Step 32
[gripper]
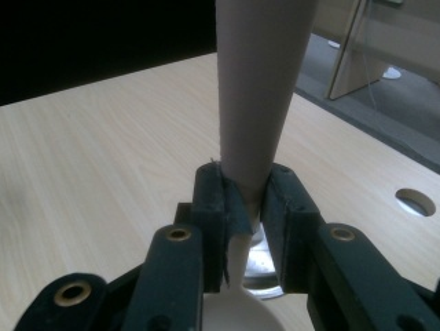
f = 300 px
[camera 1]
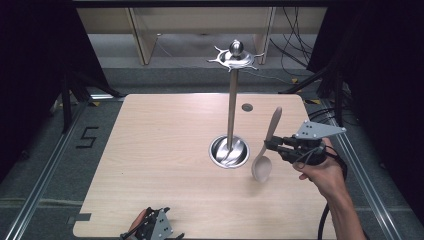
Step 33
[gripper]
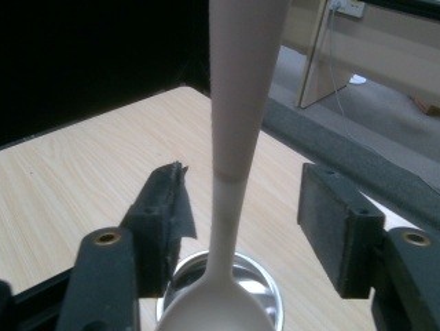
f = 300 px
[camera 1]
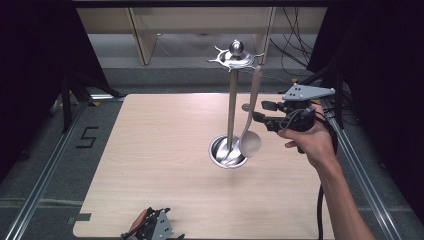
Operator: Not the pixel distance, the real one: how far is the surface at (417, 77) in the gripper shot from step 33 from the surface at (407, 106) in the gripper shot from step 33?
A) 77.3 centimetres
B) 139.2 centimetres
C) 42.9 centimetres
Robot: A
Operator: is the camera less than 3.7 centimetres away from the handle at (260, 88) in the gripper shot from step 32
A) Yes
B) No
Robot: B
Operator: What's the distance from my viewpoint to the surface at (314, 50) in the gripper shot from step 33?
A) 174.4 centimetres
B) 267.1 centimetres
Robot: A
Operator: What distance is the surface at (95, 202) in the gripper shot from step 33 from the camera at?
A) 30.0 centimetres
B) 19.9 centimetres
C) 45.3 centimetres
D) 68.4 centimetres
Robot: C
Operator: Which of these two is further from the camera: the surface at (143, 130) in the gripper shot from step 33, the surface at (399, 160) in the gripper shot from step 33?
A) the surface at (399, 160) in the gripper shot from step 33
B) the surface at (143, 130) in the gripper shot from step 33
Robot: A
